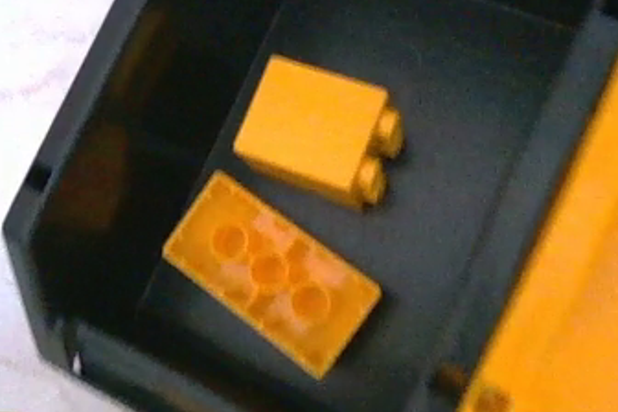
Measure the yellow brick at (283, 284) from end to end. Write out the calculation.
Physical size ≈ 6.4 cm
Opposite edges: (187, 215), (352, 334)
Apparent size = √((352 - 187)² + (334 - 215)²) = 203 px
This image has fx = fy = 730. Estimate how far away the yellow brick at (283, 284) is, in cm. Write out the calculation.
Depth = focal length · physical size / apparent size = 730 · 6.4 / 203 = 23.0 cm
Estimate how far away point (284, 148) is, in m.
0.21
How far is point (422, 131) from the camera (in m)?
0.24
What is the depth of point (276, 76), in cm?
22.1
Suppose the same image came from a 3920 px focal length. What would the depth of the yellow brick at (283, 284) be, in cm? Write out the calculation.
Depth = focal length · physical size / apparent size = 3920 · 6.4 / 203 = 123.6 cm
